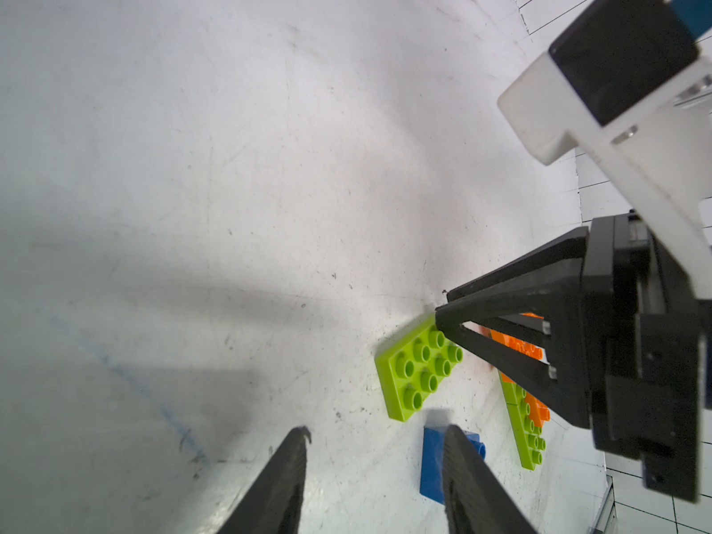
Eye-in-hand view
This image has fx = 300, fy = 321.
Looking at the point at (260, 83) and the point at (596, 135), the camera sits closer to the point at (596, 135).
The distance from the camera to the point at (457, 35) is 0.274 m.
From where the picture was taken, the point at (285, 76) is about 0.129 m away.
